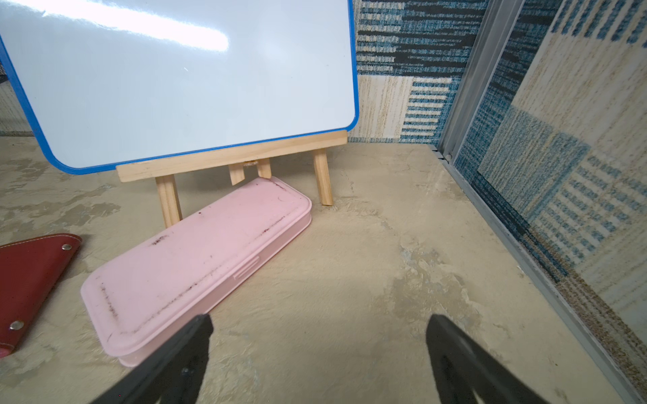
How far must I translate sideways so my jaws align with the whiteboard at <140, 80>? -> From here, 16.0cm to the left.
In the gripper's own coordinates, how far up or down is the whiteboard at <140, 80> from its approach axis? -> You'd move 8.6cm up.
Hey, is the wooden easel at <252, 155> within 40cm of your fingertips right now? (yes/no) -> Yes
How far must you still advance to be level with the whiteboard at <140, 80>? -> 15.9cm or so.
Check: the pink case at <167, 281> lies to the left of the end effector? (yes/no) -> Yes
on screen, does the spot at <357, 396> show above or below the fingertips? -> The spot at <357, 396> appears below the fingertips in the picture.
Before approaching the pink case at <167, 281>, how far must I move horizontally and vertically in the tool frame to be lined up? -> The gripper should go 12.6cm to the left and 5.1cm down.
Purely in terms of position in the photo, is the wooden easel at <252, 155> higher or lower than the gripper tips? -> In the photo, the wooden easel at <252, 155> appears higher than the gripper tips.
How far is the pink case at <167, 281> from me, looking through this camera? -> Maybe 18.6cm.
